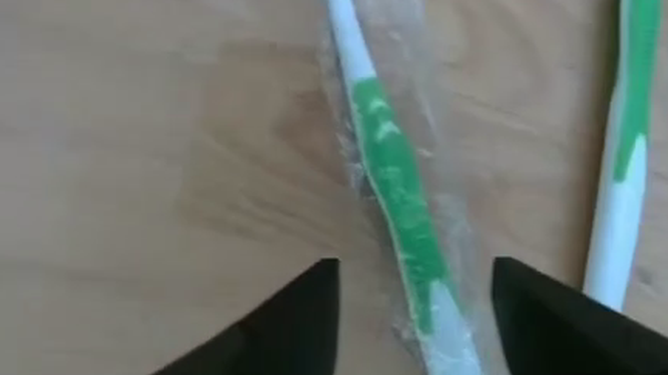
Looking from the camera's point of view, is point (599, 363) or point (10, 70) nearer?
point (599, 363)

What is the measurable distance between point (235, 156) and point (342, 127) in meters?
0.027

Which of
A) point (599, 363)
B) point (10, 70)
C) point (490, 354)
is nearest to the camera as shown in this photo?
point (599, 363)

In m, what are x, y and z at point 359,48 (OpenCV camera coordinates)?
(0.006, -0.032, 0.117)

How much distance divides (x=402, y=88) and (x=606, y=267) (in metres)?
0.074

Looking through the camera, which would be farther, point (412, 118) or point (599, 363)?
point (412, 118)

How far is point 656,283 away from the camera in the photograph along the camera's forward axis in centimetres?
13.7

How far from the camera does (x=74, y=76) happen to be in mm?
116

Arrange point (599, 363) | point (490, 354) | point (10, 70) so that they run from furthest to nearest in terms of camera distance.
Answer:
1. point (490, 354)
2. point (10, 70)
3. point (599, 363)

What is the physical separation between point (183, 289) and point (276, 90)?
5.5 centimetres

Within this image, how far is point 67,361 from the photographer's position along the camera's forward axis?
0.427 ft

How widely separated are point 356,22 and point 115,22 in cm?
5.4

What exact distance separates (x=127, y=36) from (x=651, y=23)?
126 millimetres

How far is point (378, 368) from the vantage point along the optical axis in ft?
0.446

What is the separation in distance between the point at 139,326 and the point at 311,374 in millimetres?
70

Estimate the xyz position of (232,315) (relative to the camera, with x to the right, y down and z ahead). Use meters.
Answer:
(-0.026, 0.033, 0.130)

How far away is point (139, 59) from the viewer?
4.56 inches

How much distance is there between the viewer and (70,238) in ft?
0.405

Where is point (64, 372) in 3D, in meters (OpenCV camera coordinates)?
(-0.068, 0.047, 0.131)

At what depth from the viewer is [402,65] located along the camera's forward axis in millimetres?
118

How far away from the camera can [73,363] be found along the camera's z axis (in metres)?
0.130

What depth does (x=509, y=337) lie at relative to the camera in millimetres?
92
